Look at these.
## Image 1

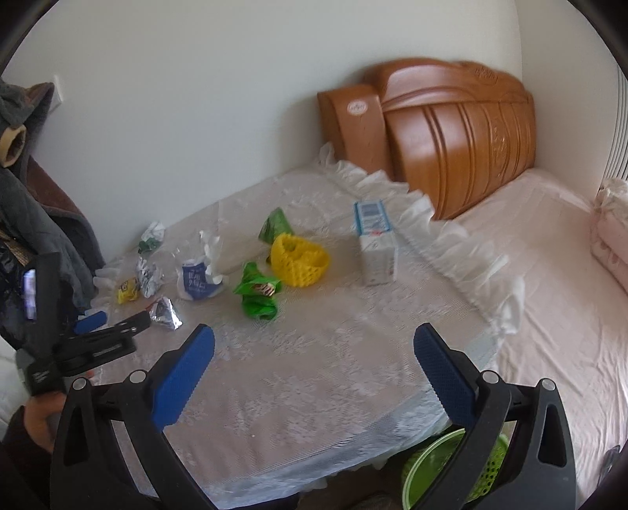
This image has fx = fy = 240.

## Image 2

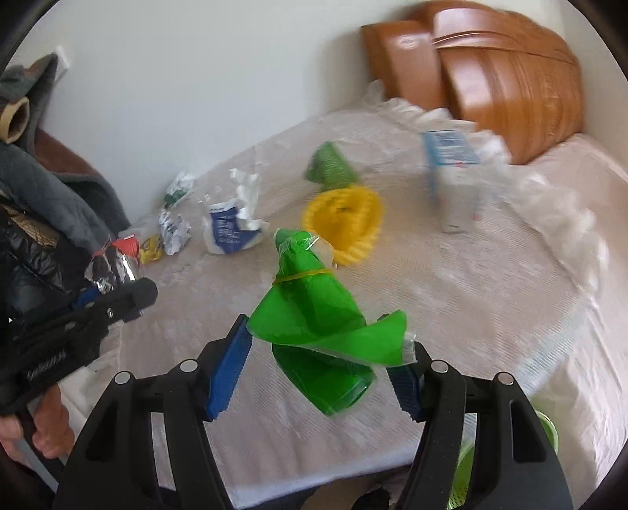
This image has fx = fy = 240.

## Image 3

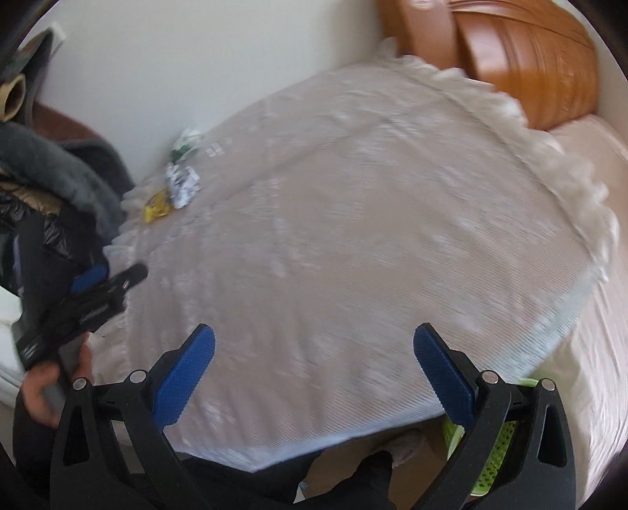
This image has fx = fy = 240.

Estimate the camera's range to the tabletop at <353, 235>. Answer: 21.9 centimetres
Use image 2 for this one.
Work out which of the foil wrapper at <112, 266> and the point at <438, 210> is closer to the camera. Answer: the foil wrapper at <112, 266>
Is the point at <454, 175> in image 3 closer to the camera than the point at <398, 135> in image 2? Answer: yes
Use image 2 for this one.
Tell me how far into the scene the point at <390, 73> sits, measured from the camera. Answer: 37.3 centimetres
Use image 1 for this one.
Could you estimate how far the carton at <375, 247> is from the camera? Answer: 27.2 centimetres
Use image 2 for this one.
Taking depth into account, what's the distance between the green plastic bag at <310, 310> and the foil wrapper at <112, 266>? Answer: 12.8 centimetres
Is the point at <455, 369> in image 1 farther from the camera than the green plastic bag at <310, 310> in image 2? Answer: no
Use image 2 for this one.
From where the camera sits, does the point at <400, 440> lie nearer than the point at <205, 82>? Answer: yes
